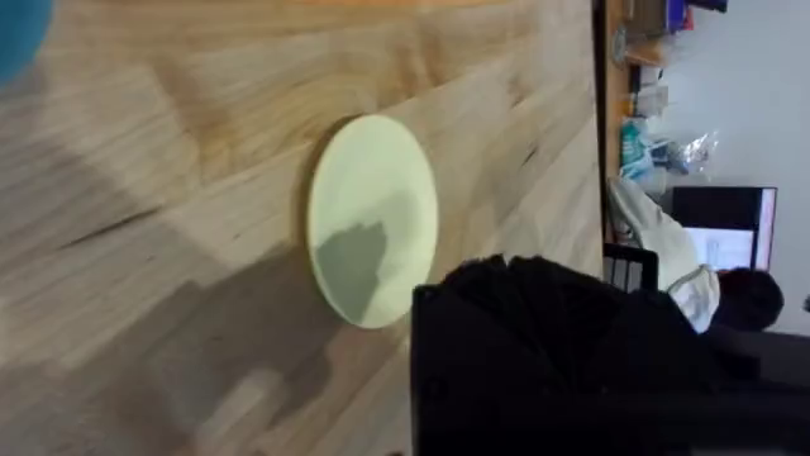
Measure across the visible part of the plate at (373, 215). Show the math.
True span ≈ 11.3 cm
Edge pixels: (372, 114), (372, 328)
Span in the image = 328 − 114 = 214 px
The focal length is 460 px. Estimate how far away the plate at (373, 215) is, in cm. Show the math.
Depth = focal length × true span / span in the image = 460 × 11.3 / 214 = 24.3 cm
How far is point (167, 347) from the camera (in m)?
0.158
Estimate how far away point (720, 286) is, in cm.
142.9
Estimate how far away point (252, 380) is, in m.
0.189
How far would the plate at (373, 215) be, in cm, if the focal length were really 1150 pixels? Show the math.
Depth = focal length × true span / span in the image = 1150 × 11.3 / 214 = 60.7 cm
